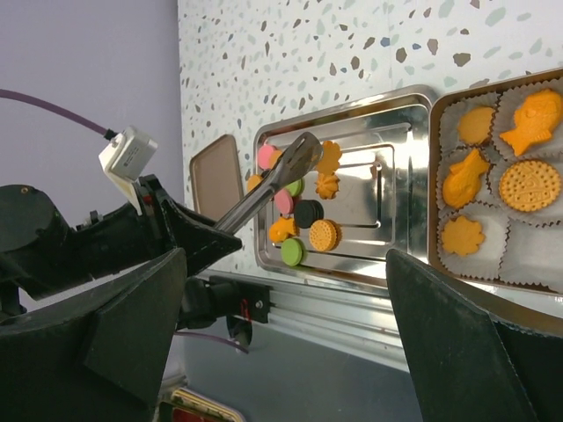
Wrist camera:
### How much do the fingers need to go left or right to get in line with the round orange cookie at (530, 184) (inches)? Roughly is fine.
9 inches right.

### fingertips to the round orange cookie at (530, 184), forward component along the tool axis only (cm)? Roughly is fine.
The round orange cookie at (530, 184) is 14 centimeters ahead.

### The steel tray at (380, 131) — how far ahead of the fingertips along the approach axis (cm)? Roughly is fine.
Roughly 29 centimeters.

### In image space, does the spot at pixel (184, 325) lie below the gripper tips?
Yes.

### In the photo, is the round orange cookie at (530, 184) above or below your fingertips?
In the photo, the round orange cookie at (530, 184) is above the fingertips.

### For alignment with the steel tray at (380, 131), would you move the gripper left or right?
Going by the photo, right.

